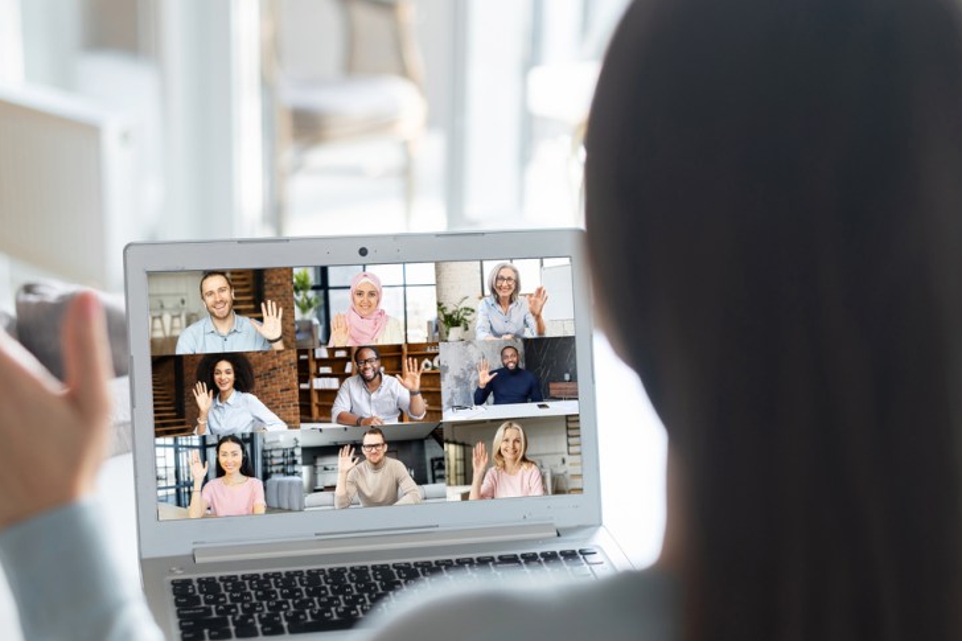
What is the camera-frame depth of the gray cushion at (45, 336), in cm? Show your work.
Edges: (16, 331), (127, 332)
True size parallel to the image plane ≈ 15.8 cm
Size in the image = √((127 - 16)² + (332 - 331)²) = 111 px
Focal length ≈ 1310 px
Depth = focal length × true size / size in the image = 1310 × 15.8 / 111 = 186.5 cm
